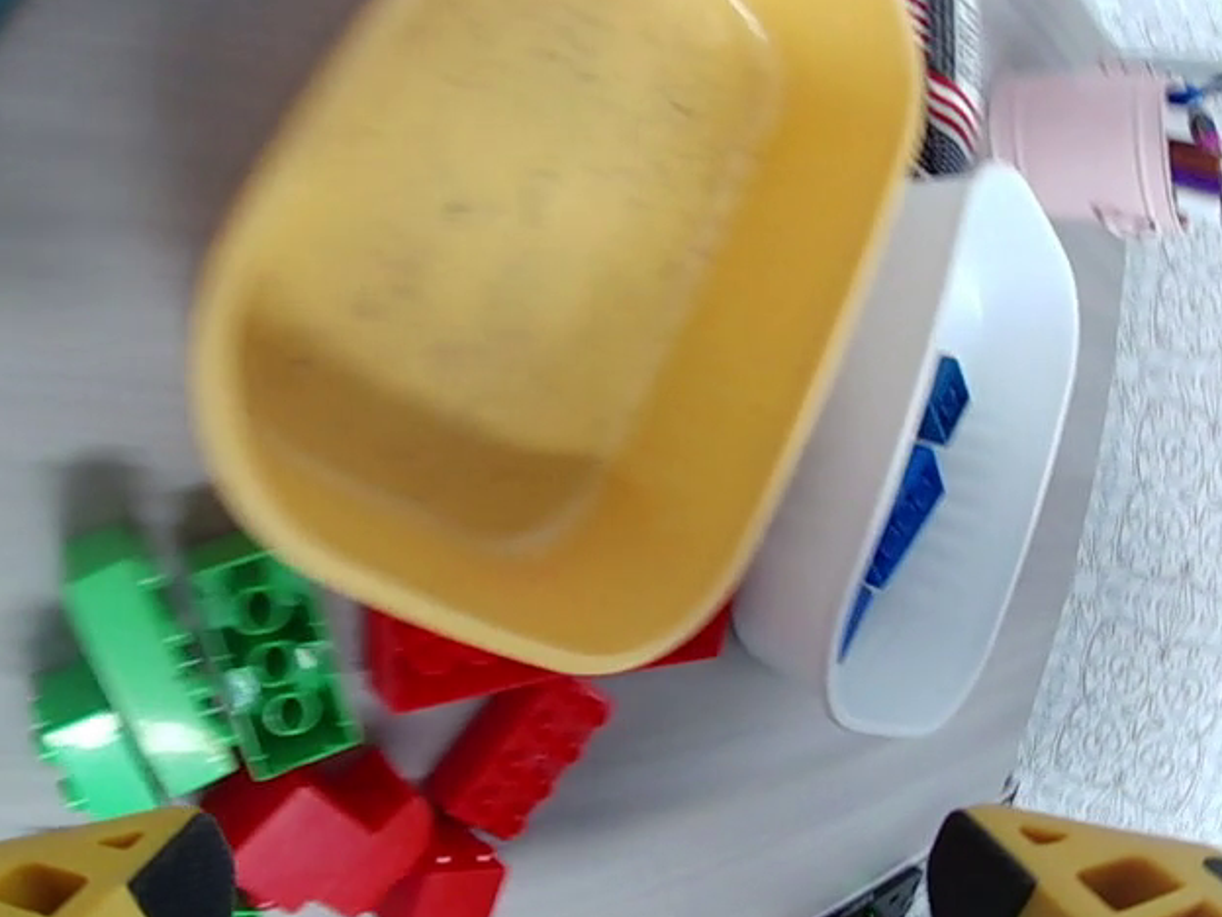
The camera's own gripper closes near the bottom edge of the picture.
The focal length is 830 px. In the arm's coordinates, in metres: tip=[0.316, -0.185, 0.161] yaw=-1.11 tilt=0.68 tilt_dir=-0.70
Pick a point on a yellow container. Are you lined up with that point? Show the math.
Yellow container: pixel (537, 273)
Going straight down, the gripper lands at: (240, 576)
Gap right in the image ≈ 0.098 m
Gap up in the image ≈ 0.073 m
Image right, in the arm's axes = (cos(yaw), sin(yaw)) = (cos(-1.11), sin(-1.11)) = (0.445, -0.896)
Image up, in the arm's axes = (-sin(yaw), cos(yaw)) = (0.896, 0.445)
Move = gap right × image right + gap up × image up = 0.098 × (0.445, -0.896) + 0.073 × (0.896, 0.445) = (0.109, -0.055) m
Goal = tip + move = (0.316, -0.185) + (0.109, -0.055) = (0.425, -0.240) m
Length of the move = √(0.109² + (-0.055)²) = 0.122 m
Lined up (within 0.02 m)? 0.122 ≥ 0.02, so no
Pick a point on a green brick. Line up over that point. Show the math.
Green brick: pixel (265, 633)
Going straight down, the gripper lands at: (240, 576)
Gap right in the image ≈ 0.005 m
Gap up in the image ≈ -0.017 m
Image right, in the arm's axes = (cos(yaw), sin(yaw)) = (cos(-1.11), sin(-1.11)) = (0.445, -0.896)
Image up, in the arm's axes = (-sin(yaw), cos(yaw)) = (0.896, 0.445)
Move = gap right × image right + gap up × image up = 0.005 × (0.445, -0.896) + (-0.017) × (0.896, 0.445) = (-0.013, -0.012) m
Goal = tip + move = (0.316, -0.185) + (-0.013, -0.012) = (0.303, -0.197) m
Length of the move = √((-0.013)² + (-0.012)²) = 0.018 m
Lined up before the move (within 0.02 m)? 0.018 < 0.02, so yes
